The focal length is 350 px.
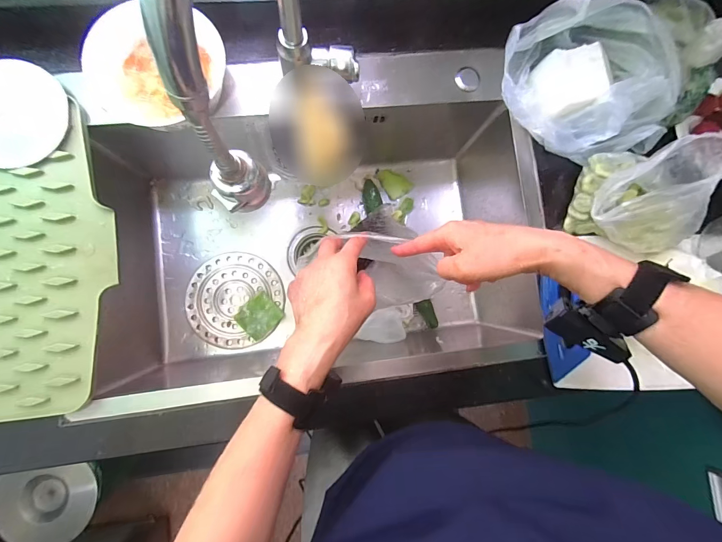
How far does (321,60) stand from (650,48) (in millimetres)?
418

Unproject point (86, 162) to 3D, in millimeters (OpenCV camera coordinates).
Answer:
(-353, -139, 446)

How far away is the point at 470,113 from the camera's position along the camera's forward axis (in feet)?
2.272

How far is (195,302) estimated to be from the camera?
618mm

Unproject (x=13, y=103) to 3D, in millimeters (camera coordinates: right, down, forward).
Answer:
(-411, -198, 410)

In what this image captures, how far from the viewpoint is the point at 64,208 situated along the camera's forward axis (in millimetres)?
435

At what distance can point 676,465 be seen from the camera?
0.652m

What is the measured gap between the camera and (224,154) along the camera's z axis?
27.8 centimetres

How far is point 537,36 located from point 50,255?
68.9 cm

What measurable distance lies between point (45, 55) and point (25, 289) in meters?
0.304

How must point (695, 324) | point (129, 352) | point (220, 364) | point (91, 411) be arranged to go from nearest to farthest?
point (695, 324) → point (91, 411) → point (129, 352) → point (220, 364)

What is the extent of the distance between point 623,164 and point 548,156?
0.299ft

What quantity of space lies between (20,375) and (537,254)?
59.0 cm

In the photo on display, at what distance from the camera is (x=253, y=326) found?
0.620 m

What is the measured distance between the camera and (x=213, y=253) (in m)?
0.642

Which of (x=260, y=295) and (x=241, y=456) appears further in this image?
(x=260, y=295)

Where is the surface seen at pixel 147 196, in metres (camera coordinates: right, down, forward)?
(-0.374, -0.130, 0.610)

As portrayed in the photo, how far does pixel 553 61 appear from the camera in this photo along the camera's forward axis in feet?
1.549

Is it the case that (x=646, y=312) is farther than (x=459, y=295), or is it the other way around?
(x=459, y=295)

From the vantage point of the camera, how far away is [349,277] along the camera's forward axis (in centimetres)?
36.0

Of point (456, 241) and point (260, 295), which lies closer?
point (456, 241)

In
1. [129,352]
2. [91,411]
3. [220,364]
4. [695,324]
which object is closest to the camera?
[695,324]

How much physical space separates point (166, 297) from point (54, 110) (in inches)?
12.28
